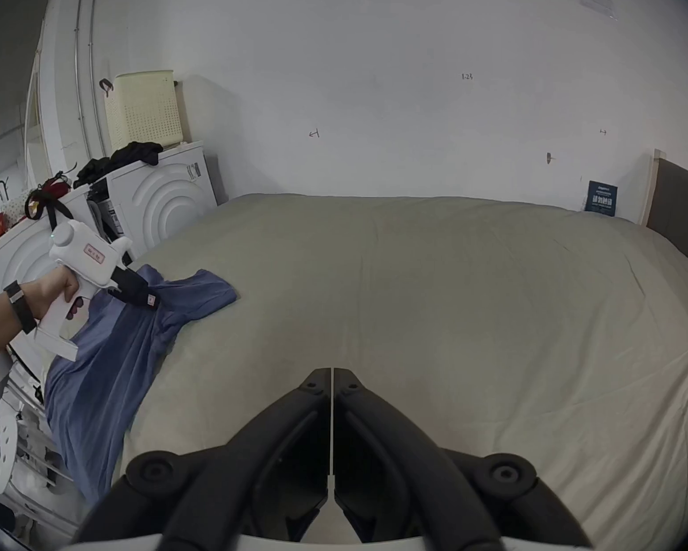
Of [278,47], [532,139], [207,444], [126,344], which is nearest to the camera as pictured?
[207,444]

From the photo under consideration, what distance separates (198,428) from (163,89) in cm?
155.3

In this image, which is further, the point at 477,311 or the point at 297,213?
the point at 297,213

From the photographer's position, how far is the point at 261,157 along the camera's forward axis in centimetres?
111.5

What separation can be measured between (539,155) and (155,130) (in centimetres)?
178.3

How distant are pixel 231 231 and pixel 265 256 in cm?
26.9

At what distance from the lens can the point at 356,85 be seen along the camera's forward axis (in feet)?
2.631

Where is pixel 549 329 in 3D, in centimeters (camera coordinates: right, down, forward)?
(32.8, 9.1, 31.0)

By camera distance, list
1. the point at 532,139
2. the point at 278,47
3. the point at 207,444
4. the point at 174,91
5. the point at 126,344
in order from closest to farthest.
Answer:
the point at 207,444, the point at 126,344, the point at 532,139, the point at 278,47, the point at 174,91

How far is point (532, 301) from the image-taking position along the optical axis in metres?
0.367

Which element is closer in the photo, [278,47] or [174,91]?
[278,47]

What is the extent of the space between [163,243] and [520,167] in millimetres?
1403

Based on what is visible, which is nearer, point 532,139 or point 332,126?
point 532,139

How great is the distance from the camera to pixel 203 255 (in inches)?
25.68

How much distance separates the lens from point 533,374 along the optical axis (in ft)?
0.856

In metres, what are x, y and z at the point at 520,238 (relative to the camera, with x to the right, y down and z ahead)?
(0.463, -0.091, 0.552)

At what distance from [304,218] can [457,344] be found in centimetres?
62.2

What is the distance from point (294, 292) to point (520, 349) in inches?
15.78

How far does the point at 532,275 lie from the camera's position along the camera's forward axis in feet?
1.388

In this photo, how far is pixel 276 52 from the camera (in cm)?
78.9

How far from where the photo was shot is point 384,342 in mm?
354

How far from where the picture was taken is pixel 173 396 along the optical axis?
28.8 centimetres

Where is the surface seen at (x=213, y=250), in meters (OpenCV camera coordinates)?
(-0.385, -0.069, 0.672)
